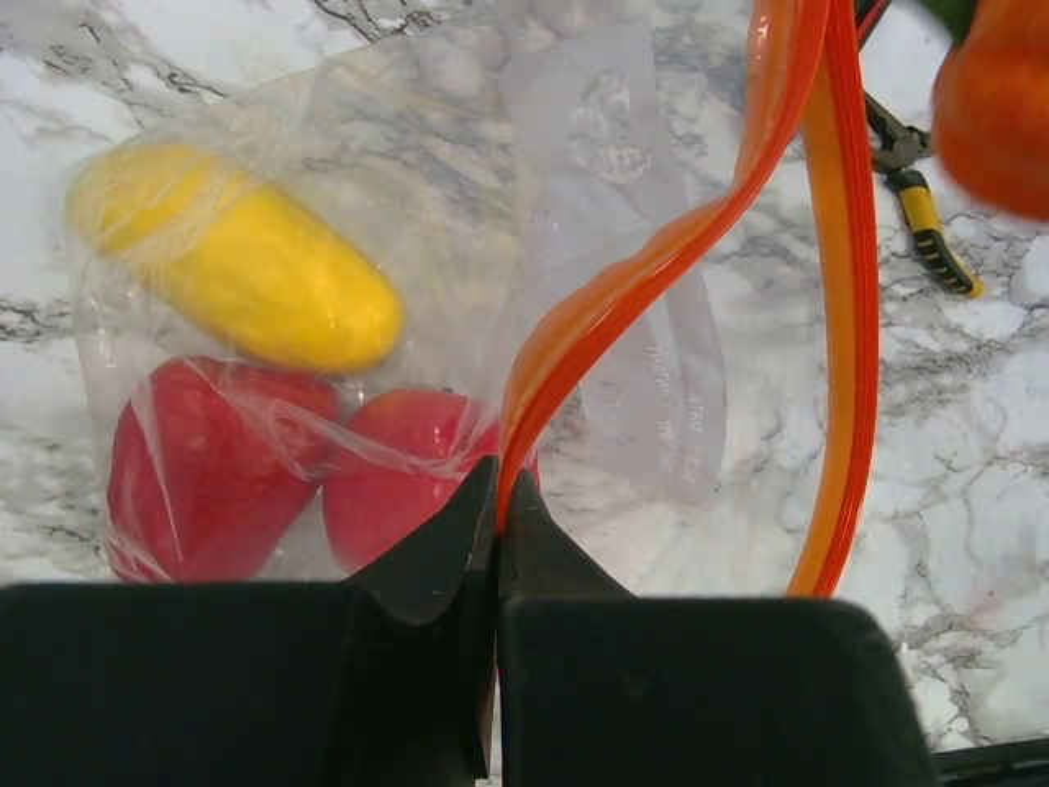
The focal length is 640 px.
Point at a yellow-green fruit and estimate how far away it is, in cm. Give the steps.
Pixel: (213, 238)
Edges: (100, 156), (380, 360)
Apparent size = sqrt((380 - 100)^2 + (360 - 156)^2) = 346 px
Actual size: about 12.2 cm
Distance = focal length * actual size / apparent size = 640 * 12.2 / 346 = 22.6 cm
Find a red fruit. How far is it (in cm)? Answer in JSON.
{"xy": [220, 454], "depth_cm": 23.3}
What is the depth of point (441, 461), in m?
0.246
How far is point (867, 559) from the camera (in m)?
0.395
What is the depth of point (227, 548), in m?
0.242
